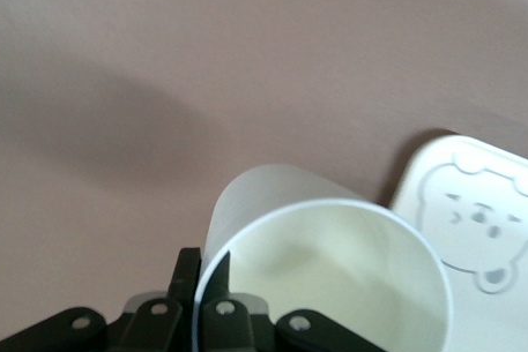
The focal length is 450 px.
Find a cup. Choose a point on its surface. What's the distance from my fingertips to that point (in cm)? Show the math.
Where the fingertips would meet: at (203, 290), depth ≈ 16.4 cm
Cup: at (311, 246), depth ≈ 20.4 cm
Ahead = object depth - fingertip depth = 20.4 - 16.4 = 4.0 cm
Right of the fingertips ≈ 4.7 cm
Down from the fingertips ≈ -0.5 cm
Total distance = sqrt(ahead^2 + right^2 + down^2) = sqrt(4.0^2 + 4.7^2 + (-0.5)^2) = 6.2 cm
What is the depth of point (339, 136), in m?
0.313
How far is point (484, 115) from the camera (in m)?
0.315
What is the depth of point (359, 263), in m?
0.184
